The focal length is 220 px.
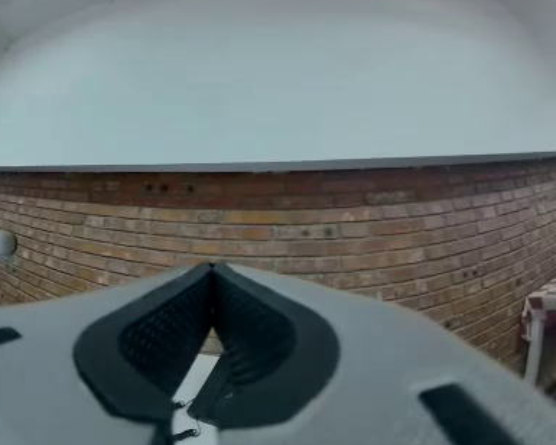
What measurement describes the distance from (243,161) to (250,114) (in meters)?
0.20

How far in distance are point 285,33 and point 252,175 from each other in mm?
759

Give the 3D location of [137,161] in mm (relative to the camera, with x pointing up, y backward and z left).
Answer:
(217, -698, 533)

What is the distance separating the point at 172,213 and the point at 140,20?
4.451ft

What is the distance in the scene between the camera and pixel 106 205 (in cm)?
79.3

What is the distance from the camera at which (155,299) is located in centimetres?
7.5

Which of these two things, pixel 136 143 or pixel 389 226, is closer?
pixel 136 143

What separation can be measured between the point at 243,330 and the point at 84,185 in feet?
3.85

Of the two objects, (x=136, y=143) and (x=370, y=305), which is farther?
(x=136, y=143)

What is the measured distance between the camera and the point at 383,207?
88.5 cm

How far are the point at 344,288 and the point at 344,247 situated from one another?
0.468 feet

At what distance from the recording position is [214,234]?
32.25 inches

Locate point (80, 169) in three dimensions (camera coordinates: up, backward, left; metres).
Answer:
(0.192, -0.712, 0.890)

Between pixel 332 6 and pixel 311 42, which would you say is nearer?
pixel 311 42

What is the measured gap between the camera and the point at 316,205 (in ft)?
2.85

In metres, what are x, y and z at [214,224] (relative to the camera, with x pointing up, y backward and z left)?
(-0.014, -0.826, 0.239)

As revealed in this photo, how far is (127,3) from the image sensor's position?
0.87 m

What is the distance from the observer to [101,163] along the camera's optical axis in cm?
68.2

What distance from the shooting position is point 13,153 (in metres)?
0.63

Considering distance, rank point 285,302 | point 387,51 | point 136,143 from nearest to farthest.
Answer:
point 285,302, point 136,143, point 387,51

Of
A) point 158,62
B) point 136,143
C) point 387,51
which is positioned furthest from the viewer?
point 387,51

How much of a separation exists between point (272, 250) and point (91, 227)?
2.625ft

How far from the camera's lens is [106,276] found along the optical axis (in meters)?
0.75
